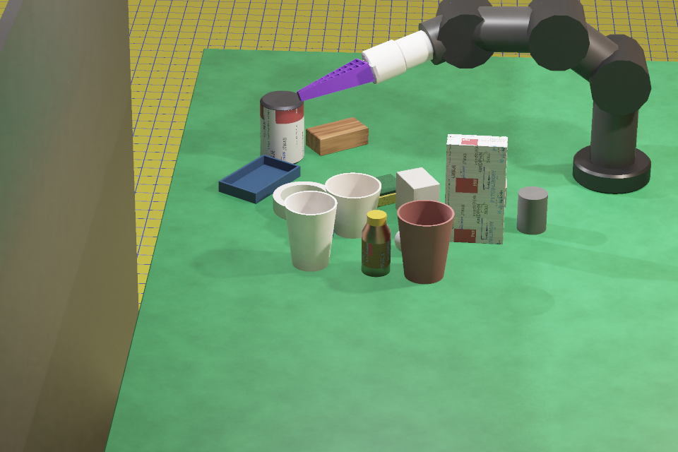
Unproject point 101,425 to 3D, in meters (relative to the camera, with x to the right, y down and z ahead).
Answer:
(-0.422, 0.354, 4.301)

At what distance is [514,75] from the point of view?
4415mm

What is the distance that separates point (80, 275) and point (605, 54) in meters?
0.93

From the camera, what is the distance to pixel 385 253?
3726mm

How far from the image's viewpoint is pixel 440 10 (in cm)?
405.4

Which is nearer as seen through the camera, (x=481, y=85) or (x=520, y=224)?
(x=520, y=224)

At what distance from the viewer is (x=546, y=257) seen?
380.2cm

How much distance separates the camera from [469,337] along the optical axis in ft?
11.75

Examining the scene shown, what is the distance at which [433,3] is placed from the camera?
682.3 centimetres

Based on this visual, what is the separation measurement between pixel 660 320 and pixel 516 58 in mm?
979

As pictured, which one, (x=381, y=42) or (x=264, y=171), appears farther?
(x=381, y=42)

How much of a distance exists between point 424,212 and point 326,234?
6.14 inches

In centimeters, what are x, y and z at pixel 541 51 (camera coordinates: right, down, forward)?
(32.5, -28.0, 388.9)

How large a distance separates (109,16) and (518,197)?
0.85 m

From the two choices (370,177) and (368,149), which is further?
(368,149)

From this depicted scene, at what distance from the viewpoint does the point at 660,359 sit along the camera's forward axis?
3.53 m

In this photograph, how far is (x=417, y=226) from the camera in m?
3.66
